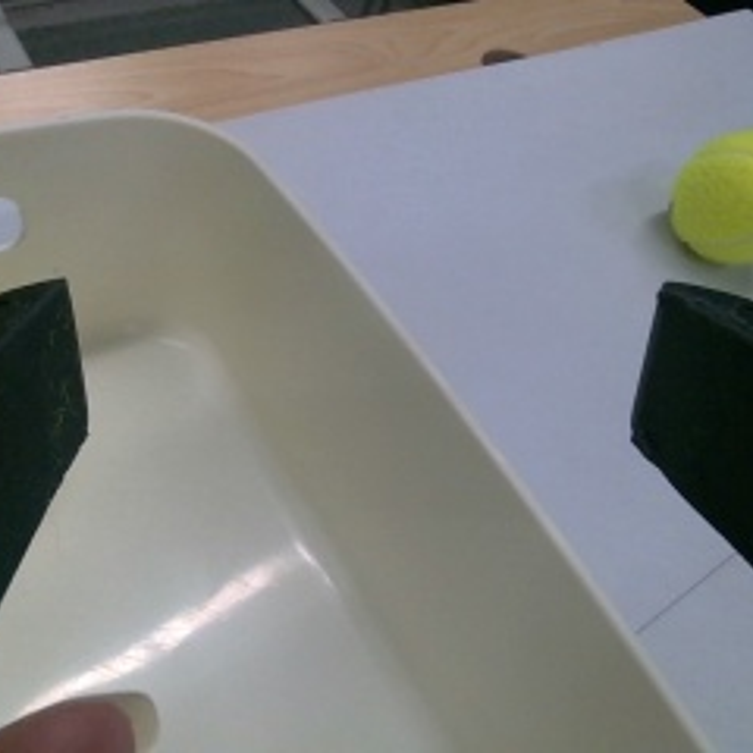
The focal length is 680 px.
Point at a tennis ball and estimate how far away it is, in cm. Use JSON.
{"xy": [748, 192], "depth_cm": 32.0}
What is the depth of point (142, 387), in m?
0.252
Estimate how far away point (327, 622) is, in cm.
21.6
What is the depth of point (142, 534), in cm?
22.2
